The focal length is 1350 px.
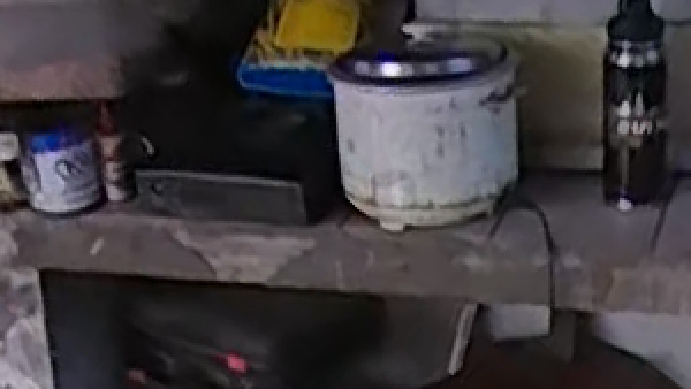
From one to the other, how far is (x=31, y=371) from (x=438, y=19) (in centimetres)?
75.6

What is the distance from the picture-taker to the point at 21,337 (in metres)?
1.859

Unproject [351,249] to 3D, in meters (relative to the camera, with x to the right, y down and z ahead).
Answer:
(0.007, 0.068, 1.653)

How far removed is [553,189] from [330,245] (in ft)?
0.950

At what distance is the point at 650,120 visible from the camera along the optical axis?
63.61 inches

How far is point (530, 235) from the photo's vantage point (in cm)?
159.4

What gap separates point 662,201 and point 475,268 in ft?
0.788

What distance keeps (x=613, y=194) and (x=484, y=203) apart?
0.526 feet

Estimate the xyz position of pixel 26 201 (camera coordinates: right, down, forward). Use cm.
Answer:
(-43.0, 0.9, 182.3)

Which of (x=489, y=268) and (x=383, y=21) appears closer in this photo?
(x=489, y=268)

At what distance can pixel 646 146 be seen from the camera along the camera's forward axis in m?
1.618

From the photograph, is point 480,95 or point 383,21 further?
point 383,21

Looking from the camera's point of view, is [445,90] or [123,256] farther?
[123,256]

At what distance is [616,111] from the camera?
1.618 meters

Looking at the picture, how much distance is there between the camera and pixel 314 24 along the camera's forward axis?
6.120ft

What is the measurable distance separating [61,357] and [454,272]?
623mm

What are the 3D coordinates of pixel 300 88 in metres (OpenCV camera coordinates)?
(-0.062, -0.147, 1.884)

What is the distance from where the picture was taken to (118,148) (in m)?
1.776

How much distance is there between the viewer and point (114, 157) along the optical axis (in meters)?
1.781

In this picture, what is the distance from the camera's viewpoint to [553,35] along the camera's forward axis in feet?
5.622

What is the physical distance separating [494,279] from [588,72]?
30.2 centimetres
